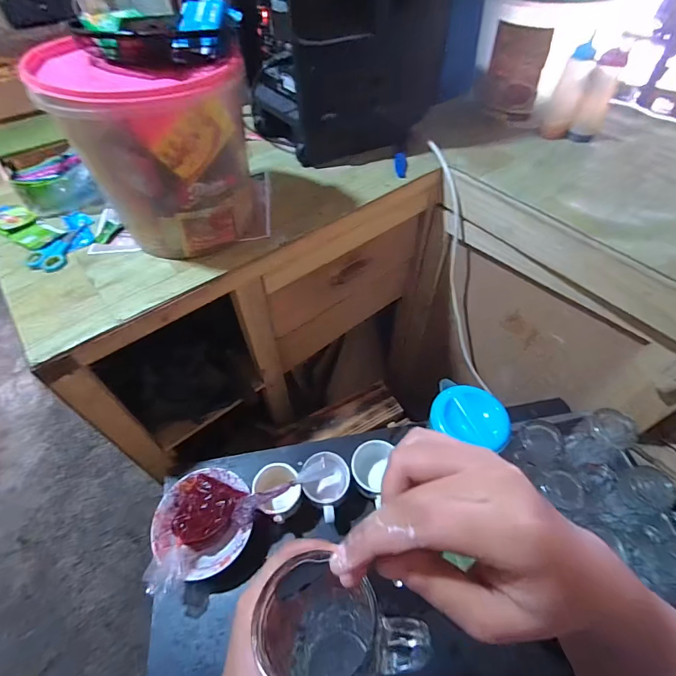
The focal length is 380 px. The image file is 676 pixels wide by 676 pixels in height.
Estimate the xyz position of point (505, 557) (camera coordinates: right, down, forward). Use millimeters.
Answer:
(63, 83, 142)

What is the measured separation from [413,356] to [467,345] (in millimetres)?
313

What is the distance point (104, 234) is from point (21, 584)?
1.348 meters

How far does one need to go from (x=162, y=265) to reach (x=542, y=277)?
70.2 cm

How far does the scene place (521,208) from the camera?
2.287 feet

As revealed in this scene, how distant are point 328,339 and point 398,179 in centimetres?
44.8

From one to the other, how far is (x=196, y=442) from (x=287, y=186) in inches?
24.87

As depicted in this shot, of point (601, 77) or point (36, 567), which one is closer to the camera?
point (601, 77)

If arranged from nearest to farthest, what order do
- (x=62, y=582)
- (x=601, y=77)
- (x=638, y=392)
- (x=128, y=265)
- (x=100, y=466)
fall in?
(x=128, y=265) < (x=638, y=392) < (x=601, y=77) < (x=62, y=582) < (x=100, y=466)

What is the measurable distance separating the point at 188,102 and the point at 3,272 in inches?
16.41

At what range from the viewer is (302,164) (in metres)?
0.791

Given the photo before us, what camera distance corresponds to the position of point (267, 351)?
0.794 meters

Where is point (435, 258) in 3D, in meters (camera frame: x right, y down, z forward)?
(0.238, -0.195, 0.926)

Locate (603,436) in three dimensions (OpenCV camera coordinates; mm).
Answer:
(438, 162, 623)

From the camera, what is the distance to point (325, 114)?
689mm

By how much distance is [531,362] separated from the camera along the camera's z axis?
886 millimetres

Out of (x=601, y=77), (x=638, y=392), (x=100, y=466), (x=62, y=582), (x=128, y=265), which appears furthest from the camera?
(x=100, y=466)

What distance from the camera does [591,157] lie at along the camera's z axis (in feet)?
2.608

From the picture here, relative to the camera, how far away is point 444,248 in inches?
35.06

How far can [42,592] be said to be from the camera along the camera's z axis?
125.7 cm

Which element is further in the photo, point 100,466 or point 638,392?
point 100,466

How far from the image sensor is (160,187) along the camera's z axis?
503mm

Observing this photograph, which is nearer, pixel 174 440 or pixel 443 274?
pixel 174 440
